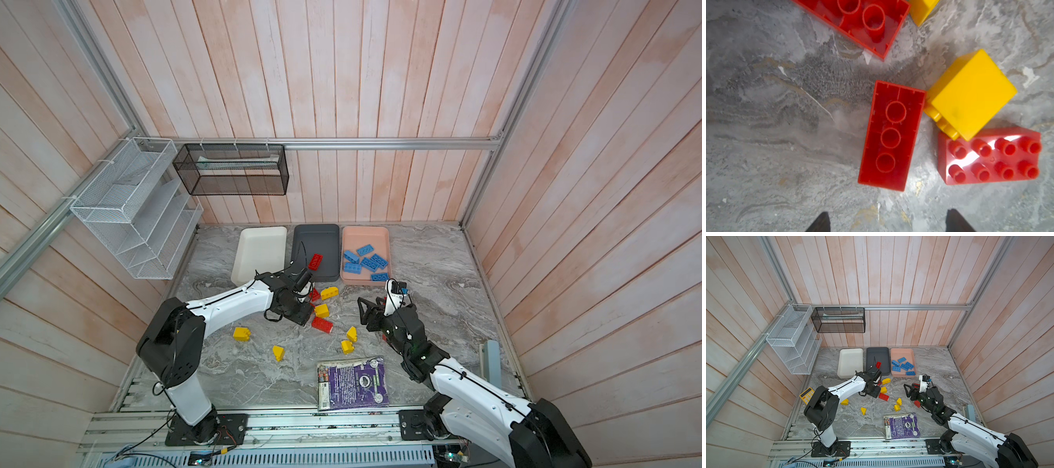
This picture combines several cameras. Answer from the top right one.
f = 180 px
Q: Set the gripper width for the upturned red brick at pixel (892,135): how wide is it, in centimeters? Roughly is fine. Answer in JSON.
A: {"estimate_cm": 3}
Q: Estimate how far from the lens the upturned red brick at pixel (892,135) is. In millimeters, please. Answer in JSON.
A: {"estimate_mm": 116}
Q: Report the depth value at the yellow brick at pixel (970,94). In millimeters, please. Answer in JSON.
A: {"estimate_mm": 98}
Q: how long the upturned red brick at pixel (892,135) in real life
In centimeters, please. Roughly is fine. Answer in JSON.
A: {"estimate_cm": 6}
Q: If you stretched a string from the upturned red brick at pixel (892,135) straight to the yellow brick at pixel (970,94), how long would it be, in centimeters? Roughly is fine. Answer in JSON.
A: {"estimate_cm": 5}
